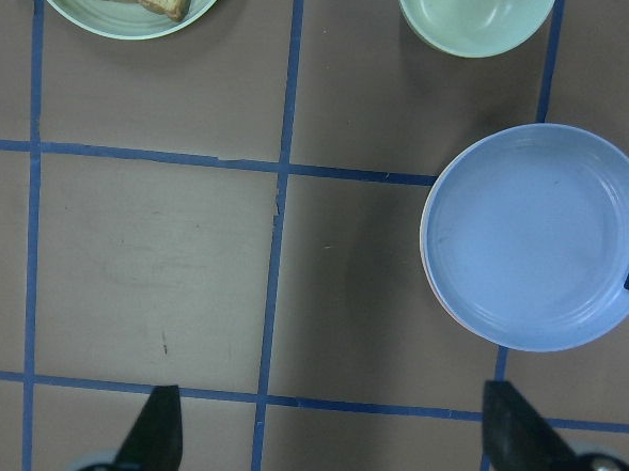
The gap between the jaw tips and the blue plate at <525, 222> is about 39.6 cm.
